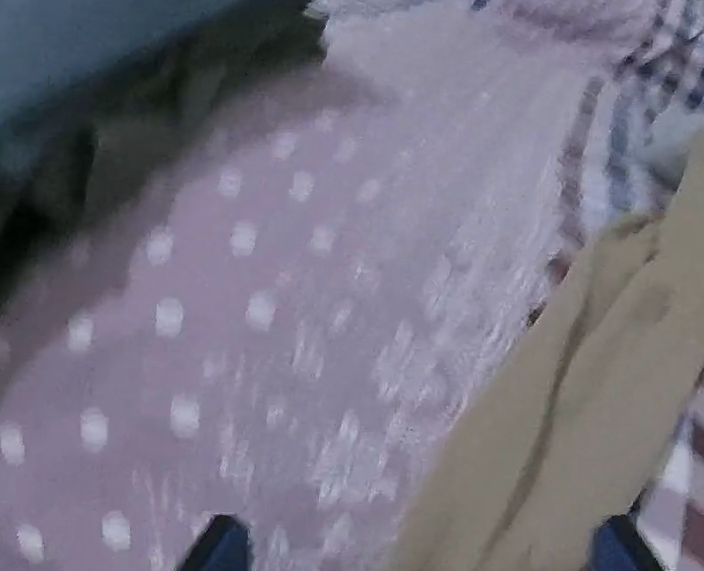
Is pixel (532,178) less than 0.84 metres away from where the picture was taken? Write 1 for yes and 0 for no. 1
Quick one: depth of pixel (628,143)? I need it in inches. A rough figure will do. 21
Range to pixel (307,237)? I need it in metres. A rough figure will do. 0.20
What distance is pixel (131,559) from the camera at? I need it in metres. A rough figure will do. 0.13
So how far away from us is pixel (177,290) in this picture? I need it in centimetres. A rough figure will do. 17
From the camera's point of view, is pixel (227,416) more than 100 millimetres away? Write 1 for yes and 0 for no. 1
